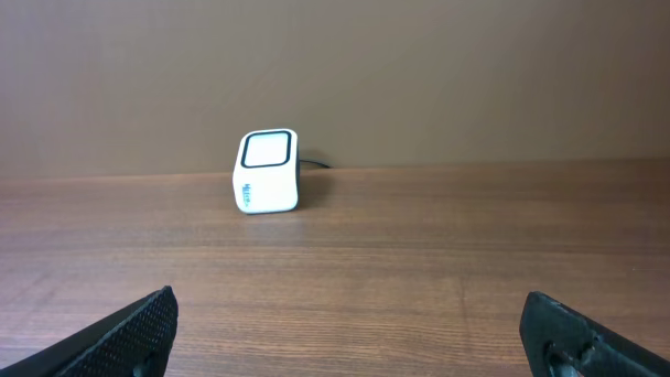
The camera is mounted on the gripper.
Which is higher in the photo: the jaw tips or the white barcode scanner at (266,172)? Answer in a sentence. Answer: The white barcode scanner at (266,172) is higher in the photo.
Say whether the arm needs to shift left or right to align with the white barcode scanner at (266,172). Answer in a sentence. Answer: To bring the tool in line with the white barcode scanner at (266,172), nudge it left.
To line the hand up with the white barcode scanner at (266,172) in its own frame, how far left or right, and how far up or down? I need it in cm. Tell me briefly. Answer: It's 11.9 centimeters to the left and 13.1 centimeters down.
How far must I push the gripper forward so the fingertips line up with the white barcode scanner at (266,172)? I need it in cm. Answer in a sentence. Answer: For the fingertips to be even with the white barcode scanner at (266,172), the arm must advance 38.7 centimeters.
